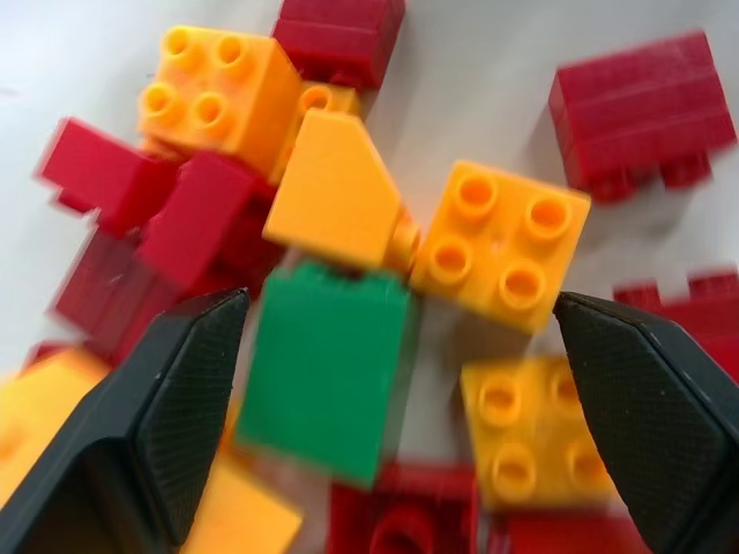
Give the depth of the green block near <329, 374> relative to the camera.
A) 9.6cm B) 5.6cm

A

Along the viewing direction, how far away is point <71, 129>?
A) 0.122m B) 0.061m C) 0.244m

A

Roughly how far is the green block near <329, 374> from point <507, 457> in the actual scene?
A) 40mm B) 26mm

A

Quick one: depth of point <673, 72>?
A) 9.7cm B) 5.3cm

A

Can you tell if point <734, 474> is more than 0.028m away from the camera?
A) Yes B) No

A

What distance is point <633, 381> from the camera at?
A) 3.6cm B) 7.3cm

B

